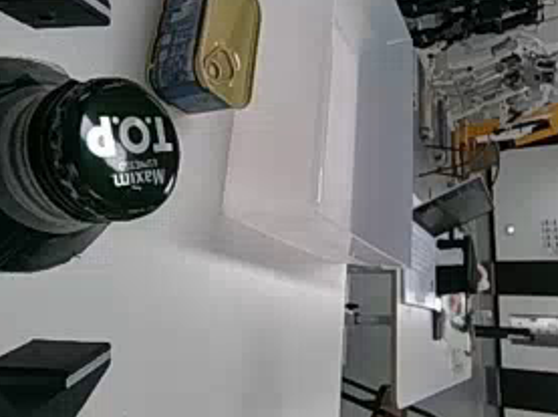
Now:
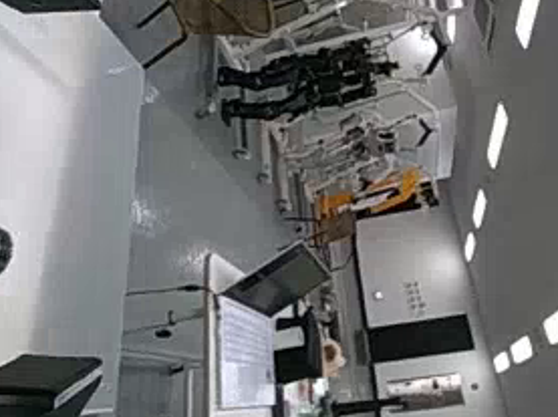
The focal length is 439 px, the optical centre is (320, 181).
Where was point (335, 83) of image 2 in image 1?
[496, 8]
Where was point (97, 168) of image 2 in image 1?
[382, 119]
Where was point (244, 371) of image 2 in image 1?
[416, 277]
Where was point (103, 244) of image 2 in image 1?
[393, 174]
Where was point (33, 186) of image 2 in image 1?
[345, 131]
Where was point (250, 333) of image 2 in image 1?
[421, 248]
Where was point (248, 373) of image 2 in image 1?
[418, 279]
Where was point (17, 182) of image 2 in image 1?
[339, 129]
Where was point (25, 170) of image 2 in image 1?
[342, 120]
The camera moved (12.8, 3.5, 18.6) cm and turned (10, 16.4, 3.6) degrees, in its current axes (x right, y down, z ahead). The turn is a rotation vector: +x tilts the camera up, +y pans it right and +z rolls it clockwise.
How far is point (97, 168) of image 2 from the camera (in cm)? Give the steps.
Same point in image 1: (382, 119)
Lens distortion: small
Without the rotation = (382, 119) rotated by (-10, -16.4, -3.6) degrees = (254, 197)
Shift in x = 254 - 97 = 157 px
Pixels from centre = 254 - 320 = -66 px
Depth = (focal length * move right - pixels from centre * move ahead) / shift = (439 * 12.8 - (-66) * 18.6) / 157 = (5619.2 - (-1227.6)) / 157 = 6846.8 / 157 = 43.6 cm
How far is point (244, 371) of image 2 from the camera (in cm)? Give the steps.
Same point in image 1: (416, 277)
Lens distortion: small
Without the rotation = (416, 277) rotated by (-10, -16.4, -3.6) degrees = (299, 356)
Shift in x = 299 - 244 = 55 px
Pixels from centre = 299 - 320 = -21 px
Depth = (focal length * move right - pixels from centre * move ahead) / shift = (439 * 12.8 - (-21) * 18.6) / 55 = (5619.2 - (-390.6)) / 55 = 6009.8 / 55 = 109.3 cm
